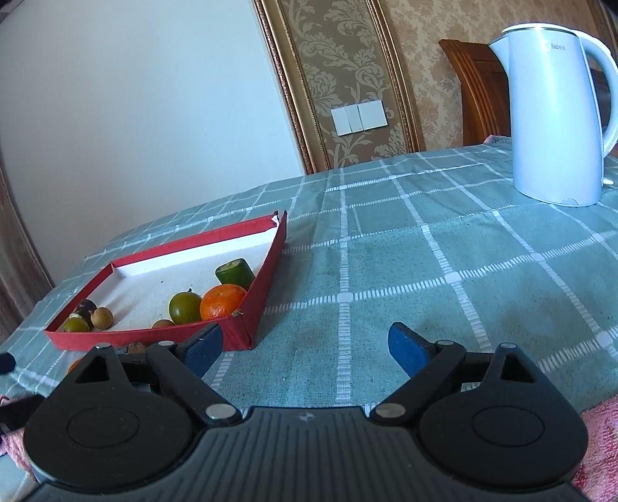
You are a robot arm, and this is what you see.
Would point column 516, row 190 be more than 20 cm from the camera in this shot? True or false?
true
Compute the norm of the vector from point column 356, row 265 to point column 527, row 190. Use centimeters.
Best guess: 26.3 cm.
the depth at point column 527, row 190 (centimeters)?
29.0 cm from the camera.
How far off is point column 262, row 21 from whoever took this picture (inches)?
I'd say 25.6 in.
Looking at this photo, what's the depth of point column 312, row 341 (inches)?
Somewhere near 7.8 in.
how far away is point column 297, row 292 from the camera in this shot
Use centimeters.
Point column 297, row 292 sits about 25.9 cm away.
